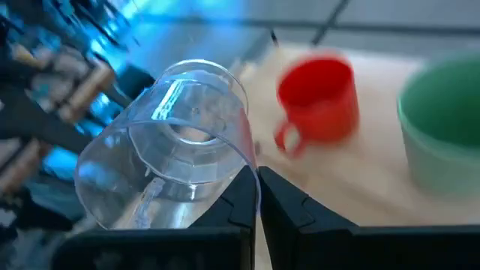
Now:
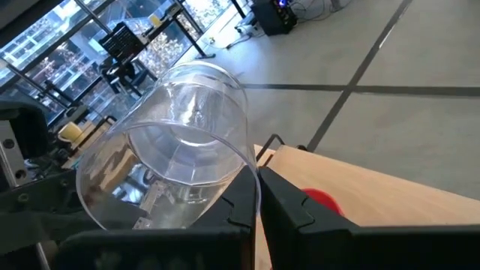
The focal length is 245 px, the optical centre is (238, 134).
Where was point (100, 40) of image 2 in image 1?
out of view
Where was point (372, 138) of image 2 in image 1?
hidden
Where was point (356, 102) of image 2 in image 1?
[332, 38]
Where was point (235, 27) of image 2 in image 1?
out of view
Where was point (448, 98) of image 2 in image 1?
[418, 36]
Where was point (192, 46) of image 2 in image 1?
out of view
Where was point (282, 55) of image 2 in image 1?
out of view
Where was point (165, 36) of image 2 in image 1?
out of view
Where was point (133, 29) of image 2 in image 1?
out of view
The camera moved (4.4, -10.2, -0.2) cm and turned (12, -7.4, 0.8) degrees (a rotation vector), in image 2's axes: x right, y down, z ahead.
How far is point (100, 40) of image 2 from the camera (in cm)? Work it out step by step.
In image 1: out of view, so can't triangulate
Estimated depth ≈ 349.1 cm
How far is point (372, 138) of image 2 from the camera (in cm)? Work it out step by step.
In image 1: hidden, so can't triangulate
Estimated depth ≈ 151.1 cm
